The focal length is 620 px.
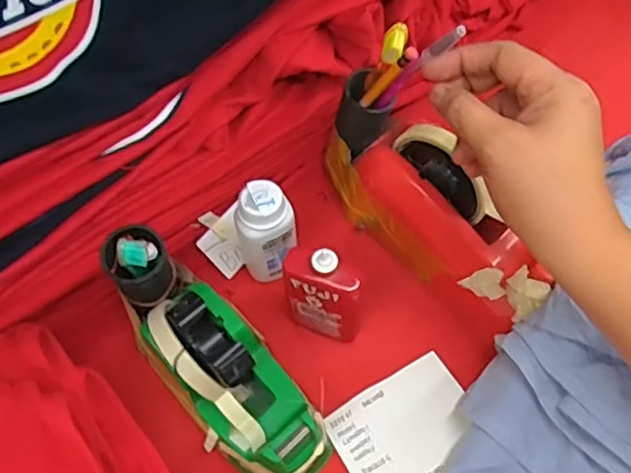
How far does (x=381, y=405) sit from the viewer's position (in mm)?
468

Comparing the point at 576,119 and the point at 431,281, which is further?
the point at 431,281

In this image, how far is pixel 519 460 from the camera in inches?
16.46

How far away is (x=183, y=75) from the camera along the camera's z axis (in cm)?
43.1

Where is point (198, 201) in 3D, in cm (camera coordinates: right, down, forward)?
(-9.5, -2.8, 50.6)

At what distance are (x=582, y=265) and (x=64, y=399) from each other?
1.089 ft

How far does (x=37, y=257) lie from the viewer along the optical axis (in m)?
0.449

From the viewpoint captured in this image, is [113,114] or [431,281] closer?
[113,114]

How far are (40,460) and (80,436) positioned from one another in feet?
0.095

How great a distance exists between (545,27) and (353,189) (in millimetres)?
340

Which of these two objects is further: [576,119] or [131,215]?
[131,215]

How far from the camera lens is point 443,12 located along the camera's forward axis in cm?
57.3

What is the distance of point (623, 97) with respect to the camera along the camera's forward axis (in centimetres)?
66.7

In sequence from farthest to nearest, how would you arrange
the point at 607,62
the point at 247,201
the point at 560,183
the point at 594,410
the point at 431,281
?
1. the point at 607,62
2. the point at 431,281
3. the point at 247,201
4. the point at 594,410
5. the point at 560,183

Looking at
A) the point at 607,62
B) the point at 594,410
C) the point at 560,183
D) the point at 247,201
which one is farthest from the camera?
the point at 607,62

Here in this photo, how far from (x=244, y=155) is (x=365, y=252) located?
0.132m

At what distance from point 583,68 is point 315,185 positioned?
0.350 meters

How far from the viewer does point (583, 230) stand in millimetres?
319

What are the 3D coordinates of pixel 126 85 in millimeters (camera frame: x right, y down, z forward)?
(-133, -107, 442)

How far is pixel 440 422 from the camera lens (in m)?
0.464

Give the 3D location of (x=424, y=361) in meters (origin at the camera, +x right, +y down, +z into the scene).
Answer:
(0.086, 0.098, 0.483)

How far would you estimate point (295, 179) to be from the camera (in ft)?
1.859

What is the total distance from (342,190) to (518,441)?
9.64 inches
